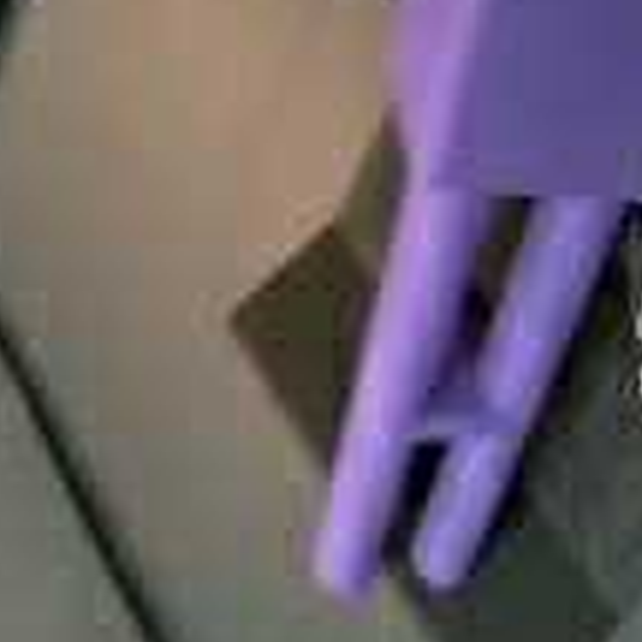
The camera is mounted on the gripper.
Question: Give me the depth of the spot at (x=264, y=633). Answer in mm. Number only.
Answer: 330

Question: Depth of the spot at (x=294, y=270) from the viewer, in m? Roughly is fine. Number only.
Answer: 0.28

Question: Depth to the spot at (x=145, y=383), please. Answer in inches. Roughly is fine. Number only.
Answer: 14

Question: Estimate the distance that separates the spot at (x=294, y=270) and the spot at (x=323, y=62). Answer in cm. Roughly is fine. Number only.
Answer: 5

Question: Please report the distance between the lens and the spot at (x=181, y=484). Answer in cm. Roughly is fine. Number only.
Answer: 35

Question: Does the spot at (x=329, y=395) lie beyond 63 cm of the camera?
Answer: No

